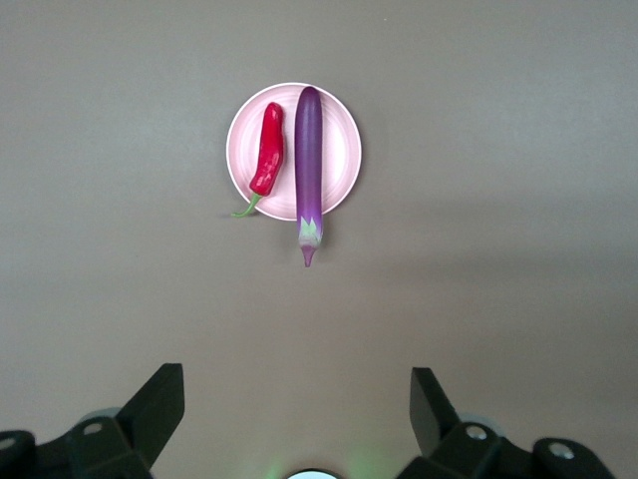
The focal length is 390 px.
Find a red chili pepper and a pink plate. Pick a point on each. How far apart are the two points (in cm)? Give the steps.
Red chili pepper: at (271, 144), depth ≈ 54.6 cm
Pink plate: at (342, 142), depth ≈ 57.6 cm
Difference in the image plane ≈ 10.2 cm
Depth difference = 57.6 − 54.6 = 3.0 cm
Straight-line distance = √(difference in the image plane² + depth difference²) = √(10.2² + 3.0²) = 10.6 cm
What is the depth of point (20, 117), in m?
0.589
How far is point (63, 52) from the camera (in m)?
0.569
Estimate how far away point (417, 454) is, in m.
0.685
